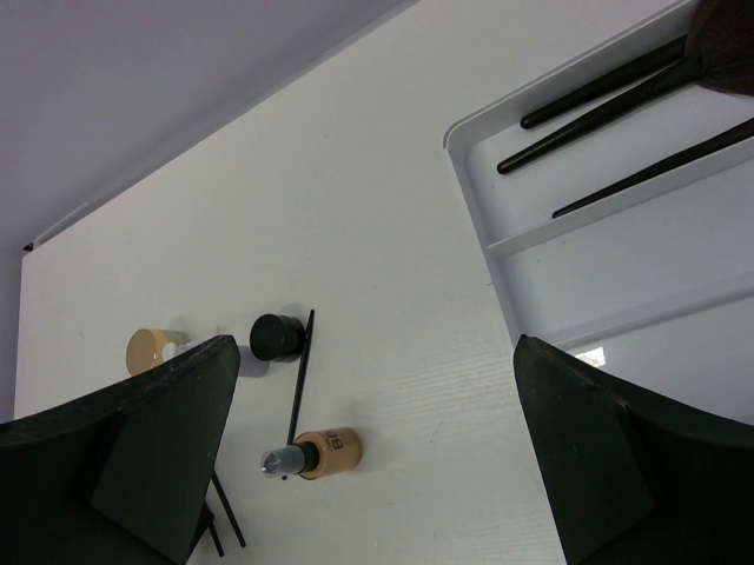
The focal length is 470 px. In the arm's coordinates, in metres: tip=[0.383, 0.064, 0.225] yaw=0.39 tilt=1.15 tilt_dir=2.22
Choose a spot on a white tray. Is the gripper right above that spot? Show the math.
White tray: at (613, 271)
Where the gripper would land: (534, 368)
Gap right in the image: about 0.059 m
Gap up in the image: about 0.064 m
Image right, in the arm's axes = (cos(yaw), sin(yaw)) = (cos(0.39), sin(0.39)) = (0.925, 0.380)
Image up, in the arm's axes = (-sin(yaw), cos(yaw)) = (-0.380, 0.925)
Move = gap right * image right + gap up * image up = 0.059 * (0.925, 0.380) + 0.064 * (-0.380, 0.925) = (0.030, 0.082) m
Goal = tip + move = (0.383, 0.064) + (0.030, 0.082) = (0.413, 0.146) m
Distance to move = sqrt(0.030^2 + 0.082^2) = 0.087 m
Lined up (within 0.02 m)? 0.087 >= 0.02, so no
